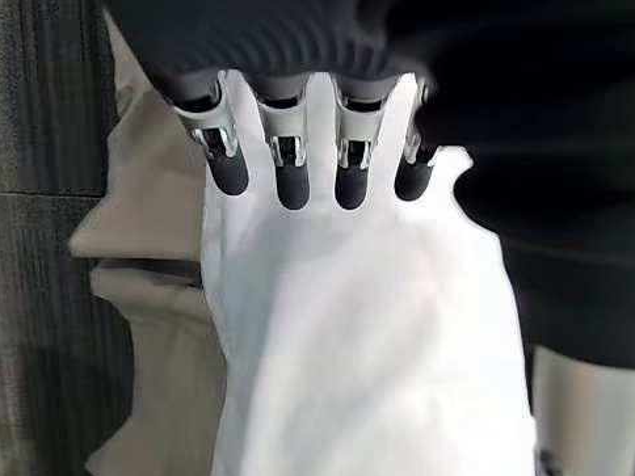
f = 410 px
For this image, is the spot at pixel (83, 89) less than 300 millimeters away from the camera? Write 1 for yes and 0 for no.
=> 0
Tell me if the spot at pixel (3, 451) is beyond 900 millimeters from the camera. Write 1 for yes and 0 for no.
=> 0
Is the spot at pixel (110, 471) in front of the spot at pixel (420, 180), as seen from the camera? Write 1 for yes and 0 for no.
=> 0
Please tell me the depth of the spot at pixel (148, 0) as seen from the camera.
=> 66 millimeters.
Quick one: depth of the spot at pixel (352, 165)?
=> 151 millimeters.
Now find how far the spot at pixel (3, 451) is from the spot at pixel (148, 0).
=> 726 millimeters.
